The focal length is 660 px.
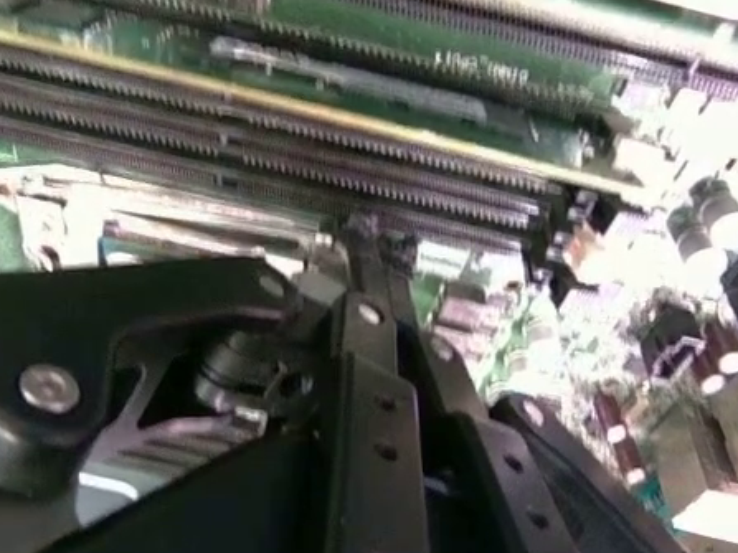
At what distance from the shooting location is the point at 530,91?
0.427 ft

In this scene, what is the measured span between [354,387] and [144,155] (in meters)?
0.082

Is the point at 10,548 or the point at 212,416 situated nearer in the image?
the point at 10,548

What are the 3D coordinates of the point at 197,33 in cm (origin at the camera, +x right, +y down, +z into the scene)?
(-3.1, -4.4, 11.8)

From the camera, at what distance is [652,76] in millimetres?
118

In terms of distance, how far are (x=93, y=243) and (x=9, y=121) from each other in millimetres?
33

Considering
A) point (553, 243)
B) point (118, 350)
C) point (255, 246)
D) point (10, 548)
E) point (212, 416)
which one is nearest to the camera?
point (10, 548)

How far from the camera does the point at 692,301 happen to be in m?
0.161

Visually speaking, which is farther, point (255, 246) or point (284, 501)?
point (255, 246)

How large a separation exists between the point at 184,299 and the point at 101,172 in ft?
0.223

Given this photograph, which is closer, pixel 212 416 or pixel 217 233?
pixel 212 416

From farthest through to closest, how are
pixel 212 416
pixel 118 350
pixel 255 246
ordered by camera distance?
pixel 255 246 > pixel 212 416 > pixel 118 350

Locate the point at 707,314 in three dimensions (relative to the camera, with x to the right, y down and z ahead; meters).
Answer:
(0.081, 0.009, 0.162)

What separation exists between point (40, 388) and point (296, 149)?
0.084 m

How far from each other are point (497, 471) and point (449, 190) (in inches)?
2.80

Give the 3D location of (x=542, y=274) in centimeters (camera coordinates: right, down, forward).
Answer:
(3.7, 0.0, 14.3)

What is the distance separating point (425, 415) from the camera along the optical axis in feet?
0.354

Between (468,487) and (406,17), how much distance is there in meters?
0.083

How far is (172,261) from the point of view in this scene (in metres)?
0.103

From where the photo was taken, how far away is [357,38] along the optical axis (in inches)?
4.93

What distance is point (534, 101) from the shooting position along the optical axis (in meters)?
0.131

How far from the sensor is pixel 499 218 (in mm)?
149

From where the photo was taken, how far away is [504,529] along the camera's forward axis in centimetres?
7.8
